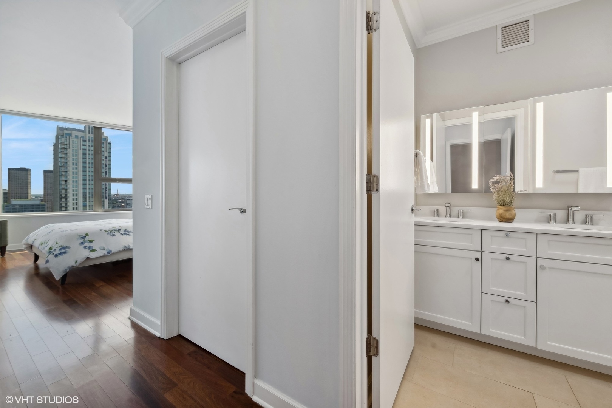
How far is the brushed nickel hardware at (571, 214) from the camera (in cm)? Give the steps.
Edge pixels: (573, 205), (573, 224)
True span ≈ 14.1 cm
Apparent span = 224 - 205 = 19 px
Focal length ≈ 240 px
Distance from the camera = focal length * true span / apparent span = 240 * 14.1 / 19 = 178.1 cm
